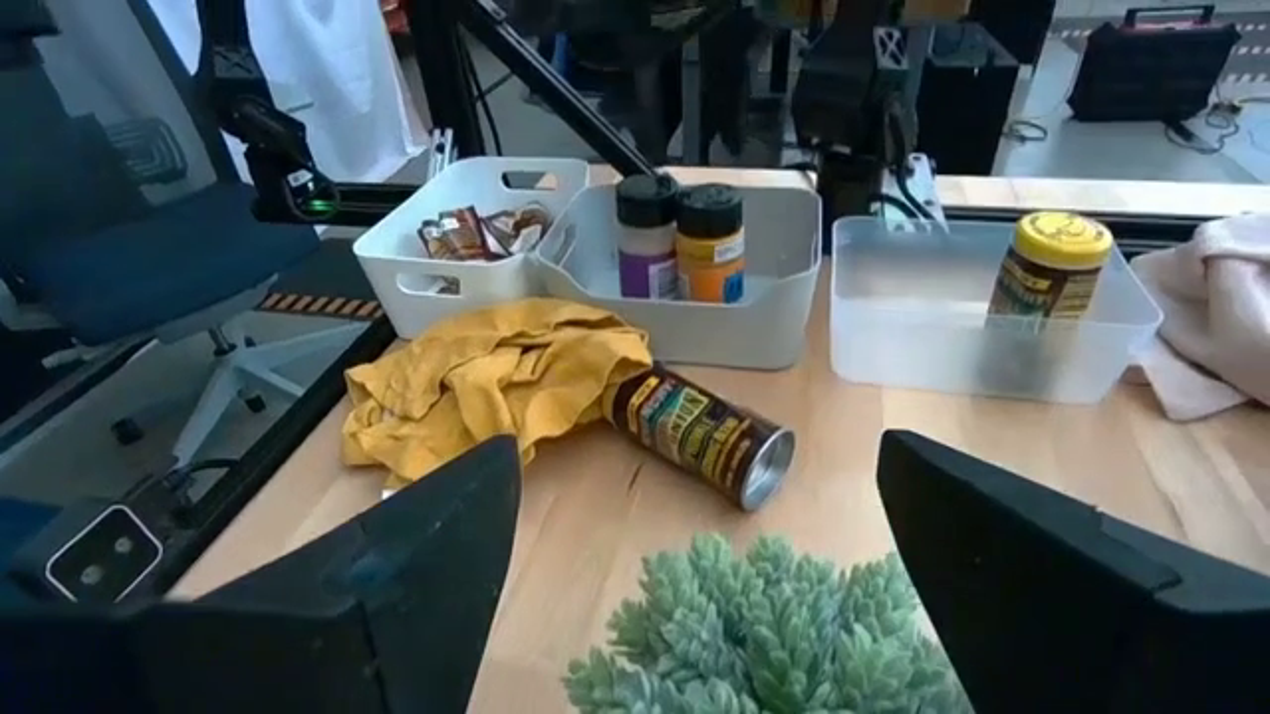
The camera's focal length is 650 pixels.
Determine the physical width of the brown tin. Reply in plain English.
From the image, the width of the brown tin is estimated at 4.5 cm.
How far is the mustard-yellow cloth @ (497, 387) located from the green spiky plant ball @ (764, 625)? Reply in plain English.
The mustard-yellow cloth and the green spiky plant ball sit about 24.7 cm from each other.
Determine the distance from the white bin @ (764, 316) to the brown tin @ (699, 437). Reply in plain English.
The Euclidean distance from the white bin to the brown tin measures 11.3 cm.
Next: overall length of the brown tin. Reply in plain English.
Measured end to end, the brown tin is approximately 11.0 cm.
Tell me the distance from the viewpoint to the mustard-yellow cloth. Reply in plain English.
The camera is separated from the mustard-yellow cloth by 37.6 cm.
